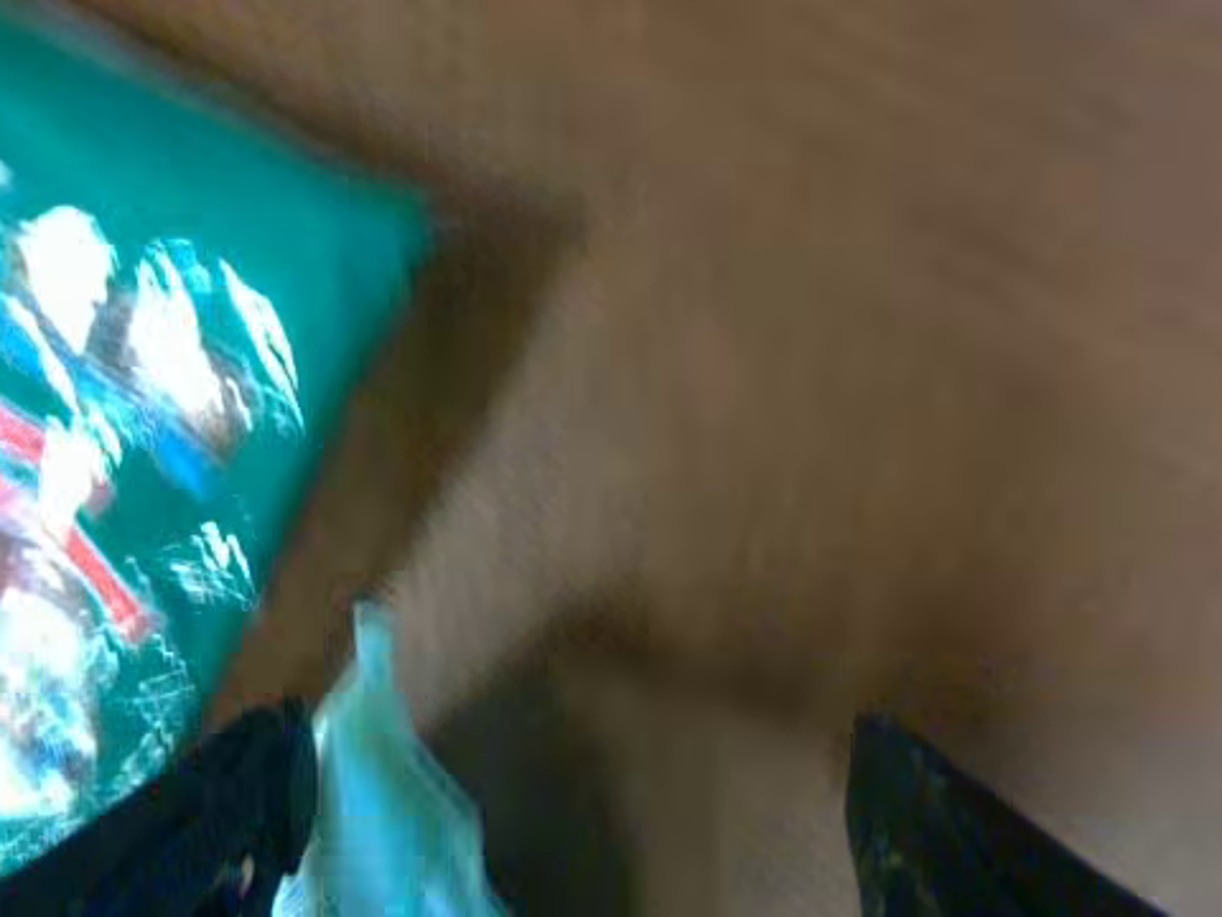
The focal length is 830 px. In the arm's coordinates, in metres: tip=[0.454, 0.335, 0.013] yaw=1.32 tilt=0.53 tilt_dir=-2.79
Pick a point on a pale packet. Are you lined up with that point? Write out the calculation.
Pale packet: at (400, 816)
Going straight down, the gripper lands at: (605, 709)
Offset right in the image ≈ -0.018 m
Offset up in the image ≈ -0.008 m
Image right, in the arm's axes = (cos(yaw), sin(yaw)) = (cos(1.32), sin(1.32)) = (0.248, 0.969)
Image up, in the arm's axes = (-sin(yaw), cos(yaw)) = (-0.969, 0.248)
Move = offset right × image right + offset up × image up = -0.018 × (0.248, 0.969) + (-0.008) × (-0.969, 0.248) = (0.003, -0.019) m
New position = tip + move = (0.454, 0.335) + (0.003, -0.019) = (0.457, 0.316) m
Length of the move = √(0.003² + (-0.019)²) = 0.019 m
Lined up (within 0.02 m)? 0.019 < 0.02, so yes
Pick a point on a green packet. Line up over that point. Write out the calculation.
Green packet: at (34, 434)
Going straight down, the gripper lands at: (605, 709)
Offset right in the image ≈ -0.085 m
Offset up in the image ≈ 0.037 m
Image right, in the arm's axes = (cos(yaw), sin(yaw)) = (cos(1.32), sin(1.32)) = (0.248, 0.969)
Image up, in the arm's axes = (-sin(yaw), cos(yaw)) = (-0.969, 0.248)
Move = offset right × image right + offset up × image up = -0.085 × (0.248, 0.969) + 0.037 × (-0.969, 0.248) = (-0.057, -0.073) m
New position = tip + move = (0.454, 0.335) + (-0.057, -0.073) = (0.397, 0.262) m
Length of the move = √((-0.057)² + (-0.073)²) = 0.093 m
Already lined up (within 0.02 m)? 0.093 ≥ 0.02, so no
